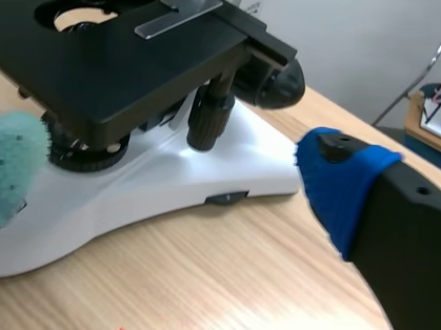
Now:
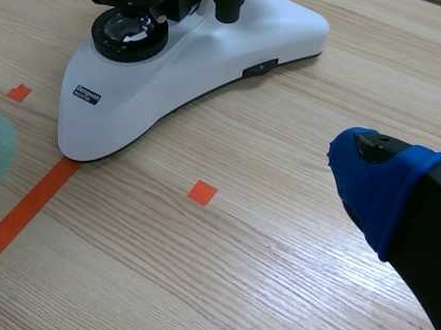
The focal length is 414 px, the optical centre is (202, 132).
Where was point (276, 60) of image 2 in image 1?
[246, 192]
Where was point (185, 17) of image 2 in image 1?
[154, 127]
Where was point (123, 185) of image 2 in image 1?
[25, 316]
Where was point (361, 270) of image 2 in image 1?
out of view
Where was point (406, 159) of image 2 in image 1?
on the gripper
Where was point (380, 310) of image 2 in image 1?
out of view
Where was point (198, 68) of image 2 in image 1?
[153, 190]
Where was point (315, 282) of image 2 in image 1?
out of view
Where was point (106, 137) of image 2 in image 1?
[20, 254]
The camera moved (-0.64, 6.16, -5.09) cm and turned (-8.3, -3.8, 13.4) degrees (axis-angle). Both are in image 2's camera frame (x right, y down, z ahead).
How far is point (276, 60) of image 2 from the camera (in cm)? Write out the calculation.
Same point in image 1: (246, 192)
Lens distortion: small
With the camera's turn undone = (246, 192) rotated by (8.3, 3.8, -13.4) degrees = (279, 117)
Disparity in y = 117 - 60 = 57 px
Pixels from centre = 117 - 132 = -15 px
Depth = (focal length * move down - pixels from centre * move ahead) / disparity = (414 * 6.16 - (-15) * (-5.09)) / 57 = (2550.24 - 76.35) / 57 = 2473.89 / 57 = 43.4 cm
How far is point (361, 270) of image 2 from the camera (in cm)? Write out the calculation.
Same point in image 1: out of view, so can't triangulate
Depth: about 31.5 cm
